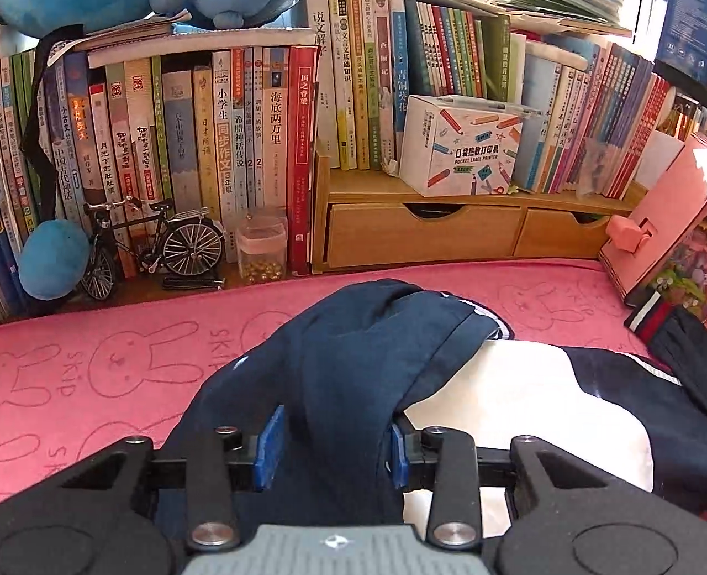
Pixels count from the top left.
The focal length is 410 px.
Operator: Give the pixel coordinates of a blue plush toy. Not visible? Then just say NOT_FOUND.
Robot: x=53, y=259
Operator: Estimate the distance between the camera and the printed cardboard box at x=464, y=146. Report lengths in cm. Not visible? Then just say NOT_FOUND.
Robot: 38.0
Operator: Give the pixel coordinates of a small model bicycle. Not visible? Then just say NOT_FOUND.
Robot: x=155, y=242
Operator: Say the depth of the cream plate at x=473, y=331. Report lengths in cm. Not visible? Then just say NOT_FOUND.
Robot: NOT_FOUND
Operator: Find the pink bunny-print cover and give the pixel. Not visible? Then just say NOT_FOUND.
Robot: x=33, y=386
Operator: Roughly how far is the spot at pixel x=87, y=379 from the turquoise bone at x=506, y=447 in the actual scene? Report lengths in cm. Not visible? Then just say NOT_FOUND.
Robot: NOT_FOUND
